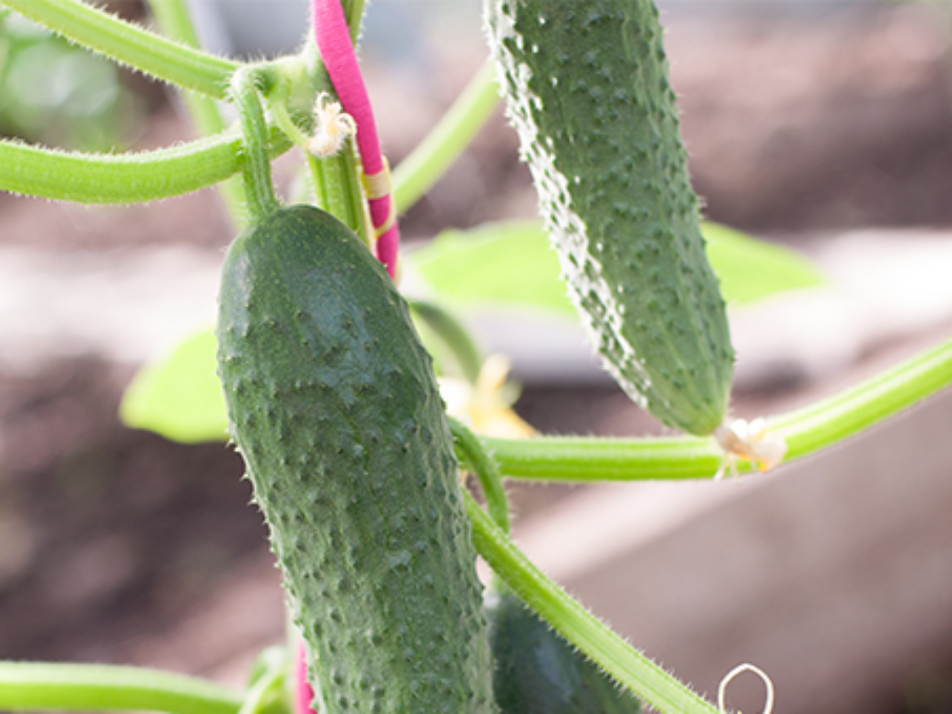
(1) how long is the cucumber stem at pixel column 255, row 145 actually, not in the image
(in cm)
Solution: Best guess, 2.3 cm.
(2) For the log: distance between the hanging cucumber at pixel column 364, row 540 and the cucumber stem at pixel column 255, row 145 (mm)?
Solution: Around 64 mm.
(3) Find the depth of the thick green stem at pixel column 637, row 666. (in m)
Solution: Maybe 0.315 m.
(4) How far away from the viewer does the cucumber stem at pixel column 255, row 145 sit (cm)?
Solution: 29.0 cm or so.
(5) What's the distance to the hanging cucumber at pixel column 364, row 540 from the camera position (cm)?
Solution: Looks like 29.3 cm.
